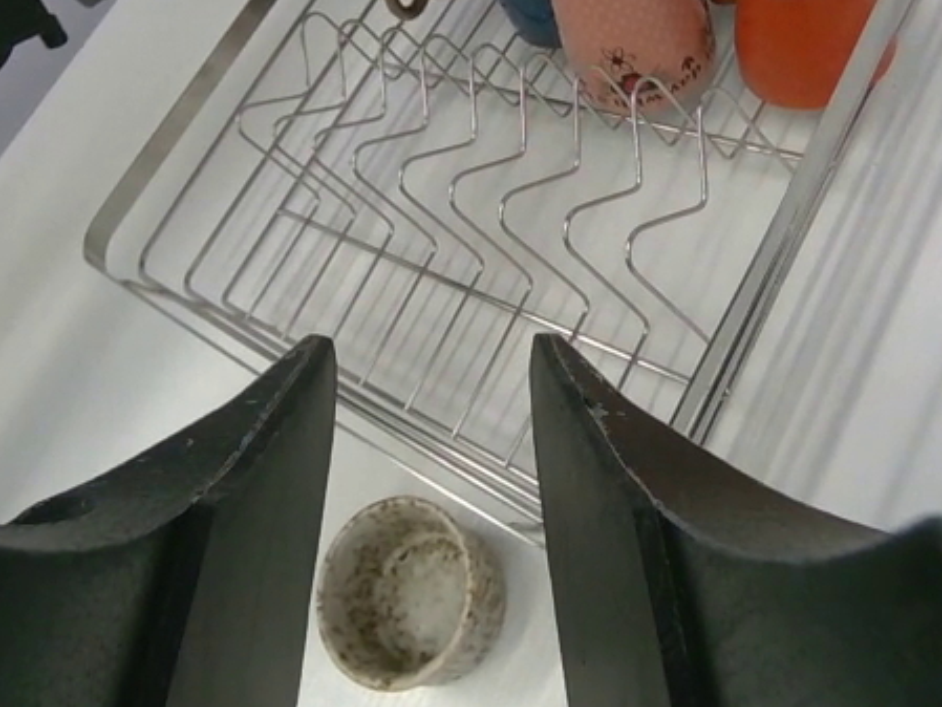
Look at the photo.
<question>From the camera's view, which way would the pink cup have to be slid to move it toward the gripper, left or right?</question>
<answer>Left</answer>
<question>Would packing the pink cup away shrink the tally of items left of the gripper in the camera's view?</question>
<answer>No</answer>
